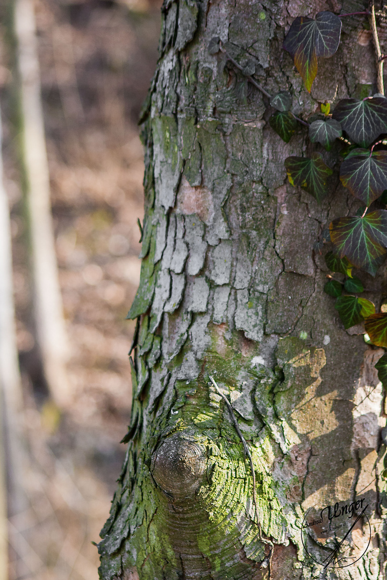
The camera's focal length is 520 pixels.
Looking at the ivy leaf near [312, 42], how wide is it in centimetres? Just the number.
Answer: 5.5
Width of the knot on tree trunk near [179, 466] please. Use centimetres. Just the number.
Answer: 5.2
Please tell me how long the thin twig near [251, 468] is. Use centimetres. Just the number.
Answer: 17.3
